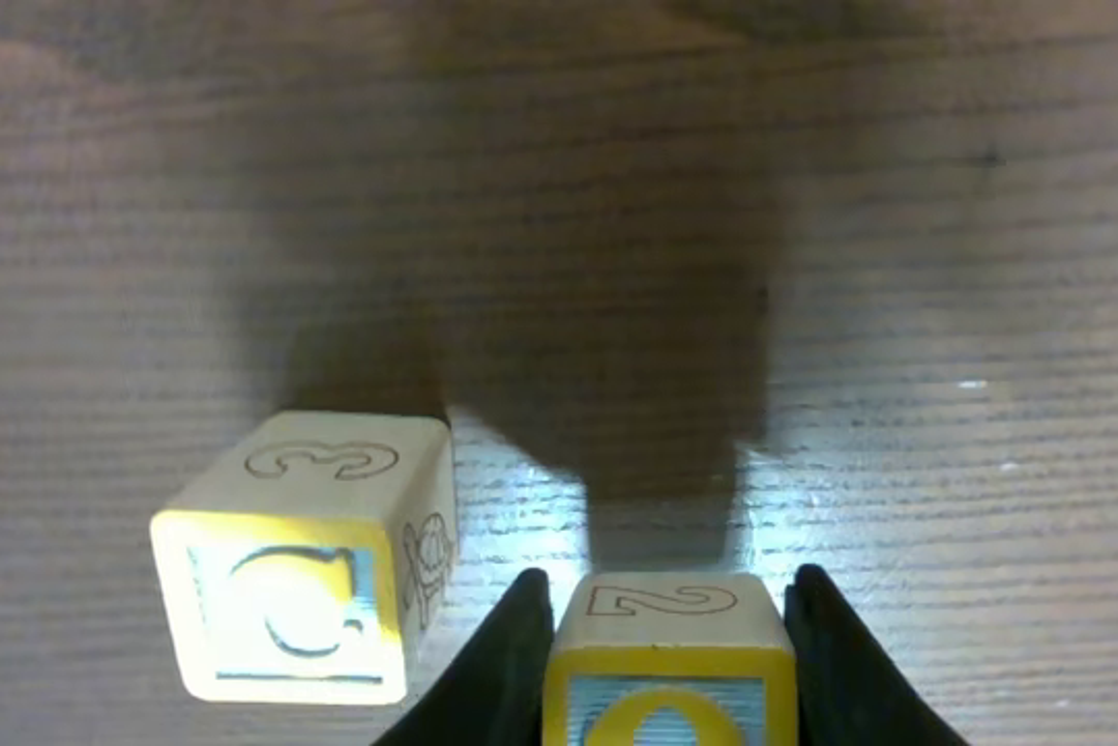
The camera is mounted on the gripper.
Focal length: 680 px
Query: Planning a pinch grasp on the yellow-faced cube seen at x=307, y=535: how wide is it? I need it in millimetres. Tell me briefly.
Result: About 40 millimeters, judging by the image.
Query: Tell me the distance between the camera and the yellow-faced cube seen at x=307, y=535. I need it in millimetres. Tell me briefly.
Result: About 82 millimeters from the camera.
